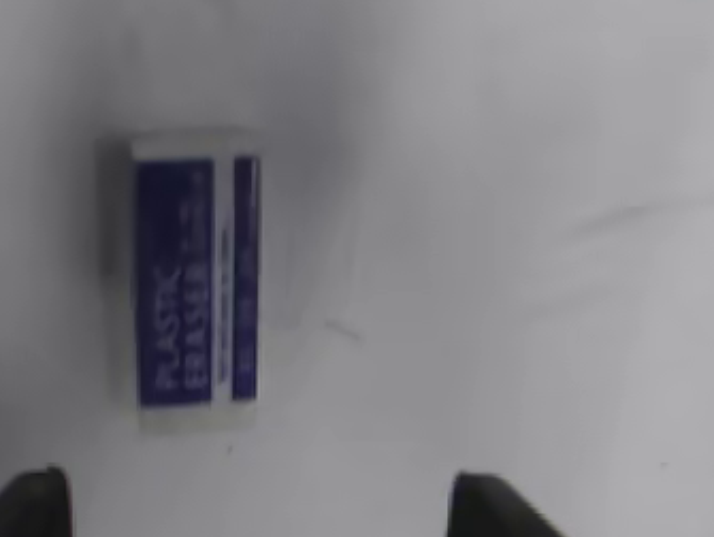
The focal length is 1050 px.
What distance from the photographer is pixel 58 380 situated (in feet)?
0.563

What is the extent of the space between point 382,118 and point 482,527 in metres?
0.080

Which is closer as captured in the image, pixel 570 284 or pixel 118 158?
pixel 118 158

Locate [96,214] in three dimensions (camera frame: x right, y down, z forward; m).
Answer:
(-0.041, -0.009, 0.162)

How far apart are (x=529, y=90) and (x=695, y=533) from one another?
4.17 inches

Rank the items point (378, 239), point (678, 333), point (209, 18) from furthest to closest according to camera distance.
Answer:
point (678, 333) → point (378, 239) → point (209, 18)

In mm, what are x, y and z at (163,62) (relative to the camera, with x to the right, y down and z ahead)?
(-29, -31, 155)

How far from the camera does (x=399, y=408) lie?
19.3 centimetres

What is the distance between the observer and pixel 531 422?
0.202 metres

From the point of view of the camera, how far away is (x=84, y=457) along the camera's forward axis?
17.9cm

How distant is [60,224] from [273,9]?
0.047 meters

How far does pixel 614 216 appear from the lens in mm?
188

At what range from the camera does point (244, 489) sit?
19.1 cm

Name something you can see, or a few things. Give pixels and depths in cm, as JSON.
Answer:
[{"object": "eraser", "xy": [188, 273], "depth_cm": 16.0}]

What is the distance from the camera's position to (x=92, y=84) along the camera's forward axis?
15.3 cm

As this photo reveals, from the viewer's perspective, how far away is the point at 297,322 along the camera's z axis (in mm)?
180

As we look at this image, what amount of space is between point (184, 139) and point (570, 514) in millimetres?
112

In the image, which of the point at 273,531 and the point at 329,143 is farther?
the point at 273,531
